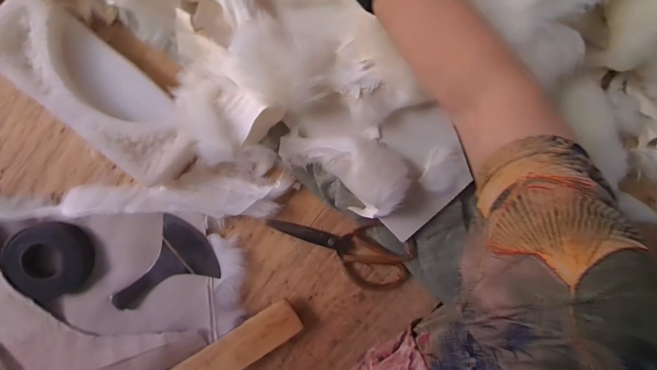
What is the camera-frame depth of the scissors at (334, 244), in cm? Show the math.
Edge pixels: (268, 219), (394, 288)
Actual size across the view ≈ 19.7 cm
Size in pixels = √((394 - 268)² + (288 - 219)²) = 144 px
Focal length ≈ 320 px
Distance = focal length × actual size / size in pixels = 320 × 19.7 / 144 = 43.8 cm
